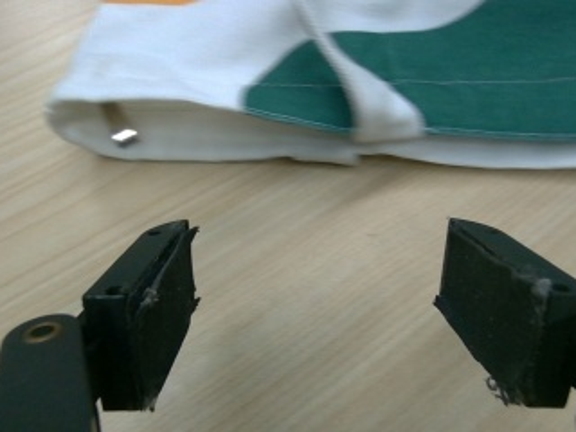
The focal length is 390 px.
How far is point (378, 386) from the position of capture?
118mm

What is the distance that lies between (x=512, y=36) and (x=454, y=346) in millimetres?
149

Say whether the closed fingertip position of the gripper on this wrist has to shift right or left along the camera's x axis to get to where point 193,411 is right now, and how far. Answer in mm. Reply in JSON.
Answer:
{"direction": "left", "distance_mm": 38}

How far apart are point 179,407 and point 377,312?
0.224 ft

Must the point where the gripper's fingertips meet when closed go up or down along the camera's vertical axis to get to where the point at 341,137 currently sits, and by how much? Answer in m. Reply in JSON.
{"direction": "up", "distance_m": 0.040}

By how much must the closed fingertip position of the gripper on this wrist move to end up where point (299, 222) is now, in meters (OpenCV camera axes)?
(-0.005, -0.005, 0.032)

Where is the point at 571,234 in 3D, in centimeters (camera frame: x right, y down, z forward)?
(10.1, 0.7, 13.9)

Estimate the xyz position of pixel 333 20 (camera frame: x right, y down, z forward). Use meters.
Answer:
(0.023, -0.097, 0.192)

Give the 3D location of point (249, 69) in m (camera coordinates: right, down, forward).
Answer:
(-0.018, -0.067, 0.179)

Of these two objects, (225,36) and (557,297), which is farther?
(225,36)

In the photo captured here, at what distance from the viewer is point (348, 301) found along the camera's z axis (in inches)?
5.14

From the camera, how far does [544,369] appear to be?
68mm

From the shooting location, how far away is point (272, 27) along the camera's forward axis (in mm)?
187

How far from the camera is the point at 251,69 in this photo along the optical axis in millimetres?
179

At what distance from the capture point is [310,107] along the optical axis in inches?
6.40

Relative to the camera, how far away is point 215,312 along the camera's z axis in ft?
0.429

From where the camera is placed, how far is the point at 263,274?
0.447 feet

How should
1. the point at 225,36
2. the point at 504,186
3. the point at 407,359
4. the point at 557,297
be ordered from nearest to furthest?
the point at 557,297 < the point at 407,359 < the point at 504,186 < the point at 225,36

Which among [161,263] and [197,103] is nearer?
[161,263]

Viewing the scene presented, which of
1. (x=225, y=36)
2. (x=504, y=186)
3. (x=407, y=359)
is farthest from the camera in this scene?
(x=225, y=36)

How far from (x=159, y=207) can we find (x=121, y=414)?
0.237 ft

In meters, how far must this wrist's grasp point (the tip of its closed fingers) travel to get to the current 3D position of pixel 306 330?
0.032

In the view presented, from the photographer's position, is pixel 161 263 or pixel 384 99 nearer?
pixel 161 263

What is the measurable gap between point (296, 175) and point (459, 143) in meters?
0.069

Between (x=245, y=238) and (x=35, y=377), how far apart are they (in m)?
0.094

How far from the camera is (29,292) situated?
0.136 metres

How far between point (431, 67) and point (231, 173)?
10.3 cm
